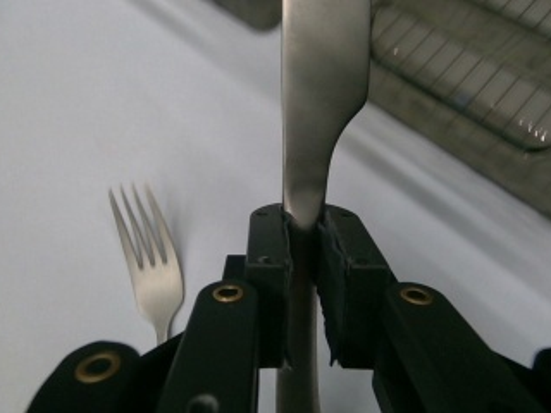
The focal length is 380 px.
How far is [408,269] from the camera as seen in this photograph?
0.165 m

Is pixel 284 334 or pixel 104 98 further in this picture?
pixel 104 98

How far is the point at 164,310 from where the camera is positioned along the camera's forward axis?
168mm

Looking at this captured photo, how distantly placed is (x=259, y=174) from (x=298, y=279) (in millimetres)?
104

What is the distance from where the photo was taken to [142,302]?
0.170 metres

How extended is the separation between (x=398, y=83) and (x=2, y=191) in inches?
8.34

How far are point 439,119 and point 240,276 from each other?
132 mm

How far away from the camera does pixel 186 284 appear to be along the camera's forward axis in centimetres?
17.1

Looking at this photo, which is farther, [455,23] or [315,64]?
[455,23]

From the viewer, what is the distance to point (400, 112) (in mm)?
186

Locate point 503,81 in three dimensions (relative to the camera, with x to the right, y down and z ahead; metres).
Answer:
(0.117, -0.064, 0.195)

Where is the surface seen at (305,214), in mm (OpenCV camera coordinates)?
(7, 2, 85)

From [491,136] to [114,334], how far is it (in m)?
0.183

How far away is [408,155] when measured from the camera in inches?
7.23

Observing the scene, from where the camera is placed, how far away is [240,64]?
0.697 ft

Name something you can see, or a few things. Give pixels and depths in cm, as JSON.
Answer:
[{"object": "knife", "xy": [324, 95], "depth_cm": 7.8}]

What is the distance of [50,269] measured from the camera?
0.589 ft

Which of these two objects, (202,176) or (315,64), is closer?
(315,64)
